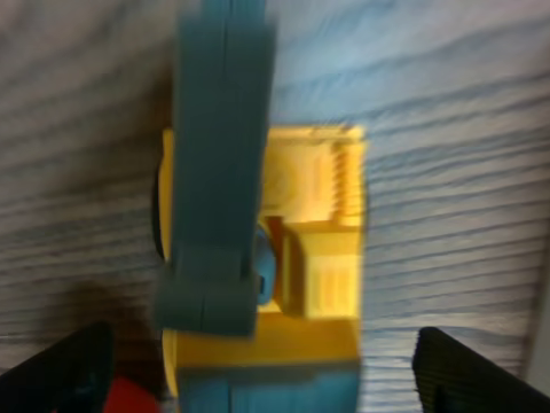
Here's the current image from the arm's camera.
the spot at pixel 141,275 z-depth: 13.9 centimetres
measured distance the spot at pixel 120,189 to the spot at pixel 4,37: 6.0 centimetres
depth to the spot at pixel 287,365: 7.7 centimetres
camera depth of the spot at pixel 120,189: 13.1 centimetres
